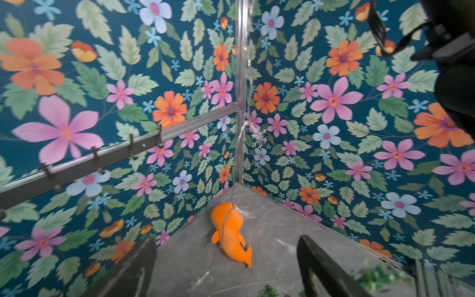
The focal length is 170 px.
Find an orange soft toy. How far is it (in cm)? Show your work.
Location: (233, 242)
Opposite edges: (212, 241), (240, 234)
Size in the image = sqrt((240 - 212)**2 + (241 - 234)**2) = 29 px
Physical size ~ 10.4 cm
Depth = focal length * physical size / size in the image = 170 * 10.4 / 29 = 61.0 cm
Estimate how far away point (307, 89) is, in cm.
57.8
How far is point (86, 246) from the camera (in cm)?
44.3
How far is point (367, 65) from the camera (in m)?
0.459
